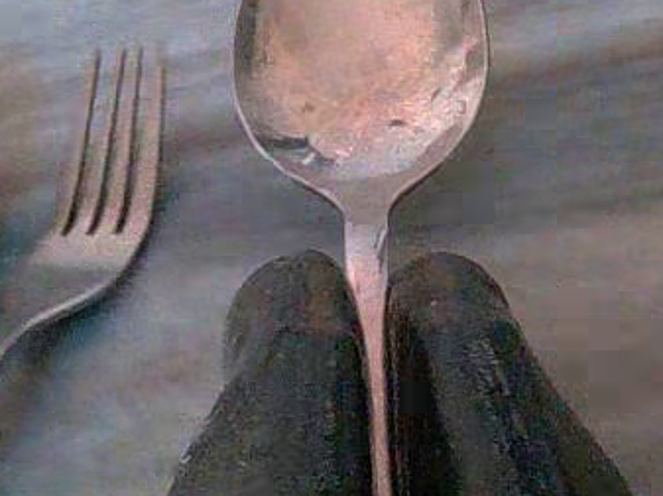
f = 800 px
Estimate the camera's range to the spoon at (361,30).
~131 mm
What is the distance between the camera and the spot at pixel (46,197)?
~148 mm
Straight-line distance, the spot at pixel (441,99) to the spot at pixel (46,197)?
~75 mm
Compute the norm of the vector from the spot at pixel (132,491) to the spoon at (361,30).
~79 mm
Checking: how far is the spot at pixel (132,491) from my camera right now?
~100 mm
